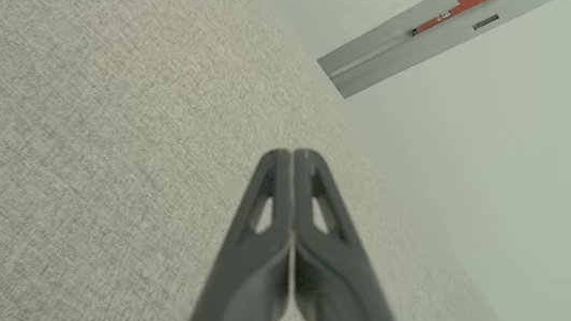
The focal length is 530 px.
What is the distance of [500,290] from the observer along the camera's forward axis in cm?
101.3

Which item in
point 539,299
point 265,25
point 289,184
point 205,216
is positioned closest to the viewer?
point 289,184

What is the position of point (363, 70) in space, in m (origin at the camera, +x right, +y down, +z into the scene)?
(0.118, -0.137, 0.787)

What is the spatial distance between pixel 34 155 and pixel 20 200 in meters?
0.018

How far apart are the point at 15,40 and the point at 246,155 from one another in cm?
13.1

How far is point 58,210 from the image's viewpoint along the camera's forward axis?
7.17 inches

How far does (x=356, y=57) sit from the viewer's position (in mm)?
778

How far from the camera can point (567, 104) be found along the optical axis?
2.494ft

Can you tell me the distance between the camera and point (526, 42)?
71.6 cm

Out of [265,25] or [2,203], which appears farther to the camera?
[265,25]

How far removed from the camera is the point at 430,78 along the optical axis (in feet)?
2.538

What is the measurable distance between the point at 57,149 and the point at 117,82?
0.048m

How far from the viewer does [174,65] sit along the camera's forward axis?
0.263m

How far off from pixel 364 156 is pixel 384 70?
37.0cm

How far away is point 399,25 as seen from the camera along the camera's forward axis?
0.738 m

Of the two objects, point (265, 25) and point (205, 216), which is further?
point (265, 25)

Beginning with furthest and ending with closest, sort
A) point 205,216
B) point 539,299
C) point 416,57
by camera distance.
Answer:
point 539,299 > point 416,57 > point 205,216

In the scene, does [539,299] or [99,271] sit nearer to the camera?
[99,271]

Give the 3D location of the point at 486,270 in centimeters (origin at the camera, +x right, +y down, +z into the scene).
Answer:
(37.4, 20.3, 98.6)

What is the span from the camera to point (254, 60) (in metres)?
0.342

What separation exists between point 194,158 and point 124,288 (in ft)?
0.248

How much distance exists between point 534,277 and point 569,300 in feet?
0.304

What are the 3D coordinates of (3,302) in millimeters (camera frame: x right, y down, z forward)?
(-86, 43, 158)
